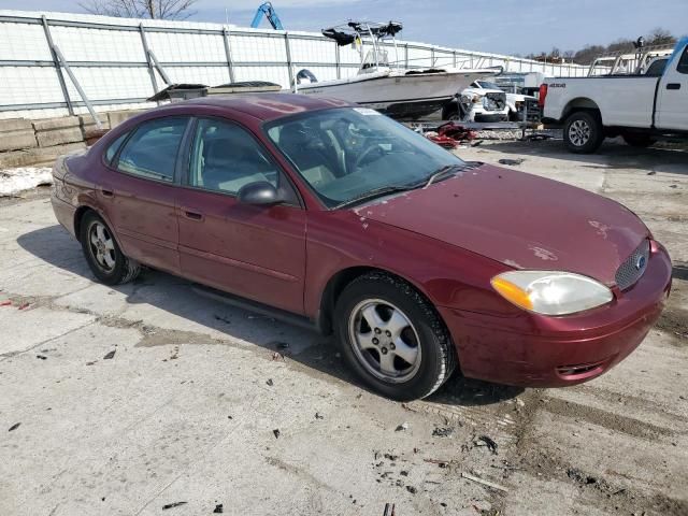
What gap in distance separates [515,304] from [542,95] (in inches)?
399

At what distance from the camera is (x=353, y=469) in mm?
2549

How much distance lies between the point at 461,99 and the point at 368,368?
562 inches

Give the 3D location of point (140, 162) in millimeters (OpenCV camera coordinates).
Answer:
(-1580, -738, 4281)

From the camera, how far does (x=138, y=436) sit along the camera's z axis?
285cm

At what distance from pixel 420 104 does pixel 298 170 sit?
12.0m

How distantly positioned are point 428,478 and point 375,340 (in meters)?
0.81

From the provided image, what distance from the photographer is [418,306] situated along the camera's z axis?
9.07 ft

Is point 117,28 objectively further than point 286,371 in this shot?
Yes

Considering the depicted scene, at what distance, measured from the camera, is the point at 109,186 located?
4422 millimetres

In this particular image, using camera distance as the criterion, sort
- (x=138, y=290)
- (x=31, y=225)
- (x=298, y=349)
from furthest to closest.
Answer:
1. (x=31, y=225)
2. (x=138, y=290)
3. (x=298, y=349)

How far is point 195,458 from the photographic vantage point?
2.68 meters

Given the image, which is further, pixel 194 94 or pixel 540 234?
pixel 194 94

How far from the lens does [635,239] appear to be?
3.05 m

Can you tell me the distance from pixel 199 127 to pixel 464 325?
2.35 meters

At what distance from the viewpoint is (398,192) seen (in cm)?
330

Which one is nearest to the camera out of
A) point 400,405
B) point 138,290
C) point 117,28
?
point 400,405

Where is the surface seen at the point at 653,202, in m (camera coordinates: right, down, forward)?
(3.93, -0.70, 7.02)

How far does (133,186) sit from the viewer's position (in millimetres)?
4211

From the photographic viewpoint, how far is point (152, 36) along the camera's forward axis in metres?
14.4

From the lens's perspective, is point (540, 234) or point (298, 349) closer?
point (540, 234)

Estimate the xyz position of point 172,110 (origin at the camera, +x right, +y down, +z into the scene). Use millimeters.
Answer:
(-1280, -1104, 4121)

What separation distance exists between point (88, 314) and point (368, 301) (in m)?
2.57
